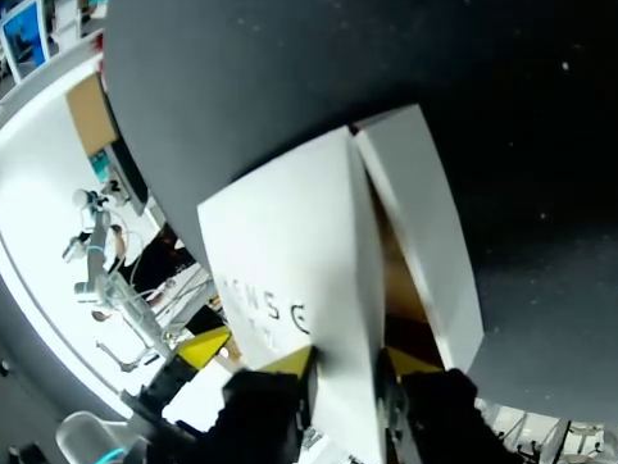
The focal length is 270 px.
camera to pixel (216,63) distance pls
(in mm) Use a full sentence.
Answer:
The estimated depth of pixel (216,63) from the camera is 151 mm.
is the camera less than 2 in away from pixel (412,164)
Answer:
nope
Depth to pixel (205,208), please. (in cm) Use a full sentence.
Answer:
Pixel (205,208) lies at roughly 21.3 cm from the camera.
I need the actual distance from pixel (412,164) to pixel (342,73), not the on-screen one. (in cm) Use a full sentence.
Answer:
The distance of pixel (412,164) from pixel (342,73) is about 5.3 cm.
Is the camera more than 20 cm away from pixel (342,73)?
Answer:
nope
